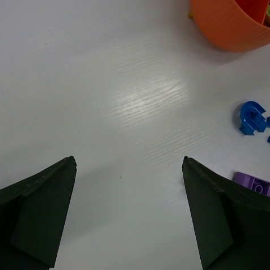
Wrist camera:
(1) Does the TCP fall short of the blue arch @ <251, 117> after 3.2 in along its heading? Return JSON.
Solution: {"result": true}
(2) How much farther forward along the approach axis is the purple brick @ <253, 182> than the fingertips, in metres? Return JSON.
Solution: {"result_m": 0.071}
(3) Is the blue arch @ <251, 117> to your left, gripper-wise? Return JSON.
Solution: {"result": false}
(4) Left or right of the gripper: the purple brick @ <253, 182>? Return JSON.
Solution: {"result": "right"}
